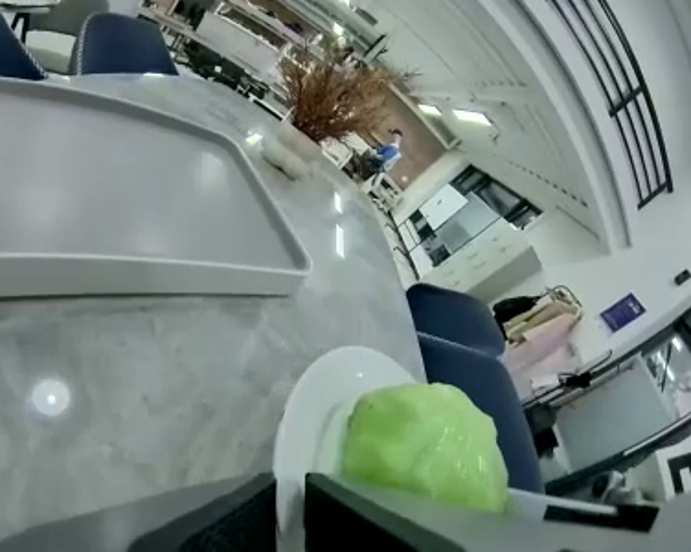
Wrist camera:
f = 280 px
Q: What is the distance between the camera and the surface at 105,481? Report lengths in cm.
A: 7.0
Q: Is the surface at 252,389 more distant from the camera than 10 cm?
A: yes
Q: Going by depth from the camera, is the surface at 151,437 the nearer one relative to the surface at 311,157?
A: yes
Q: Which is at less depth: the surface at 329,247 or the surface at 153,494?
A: surface at 153,494
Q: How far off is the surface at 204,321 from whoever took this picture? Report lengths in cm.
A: 17.5
